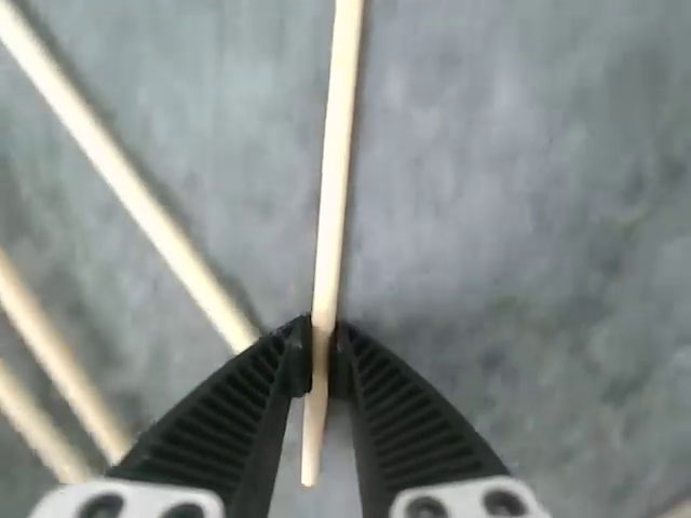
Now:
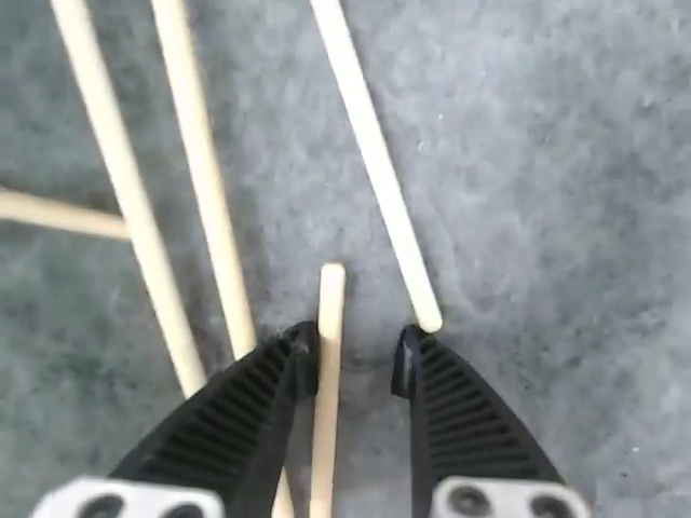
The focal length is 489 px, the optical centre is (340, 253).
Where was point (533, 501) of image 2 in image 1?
on the gripper
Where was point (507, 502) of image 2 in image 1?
on the gripper
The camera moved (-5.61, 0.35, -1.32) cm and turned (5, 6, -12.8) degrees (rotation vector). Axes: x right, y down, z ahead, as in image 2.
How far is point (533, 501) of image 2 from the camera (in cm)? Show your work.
Match in image 1: it moves with the camera, so can't triangulate
Depth ≈ 7.5 cm
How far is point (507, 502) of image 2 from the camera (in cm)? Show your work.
Match in image 1: it moves with the camera, so can't triangulate
Depth ≈ 7.4 cm
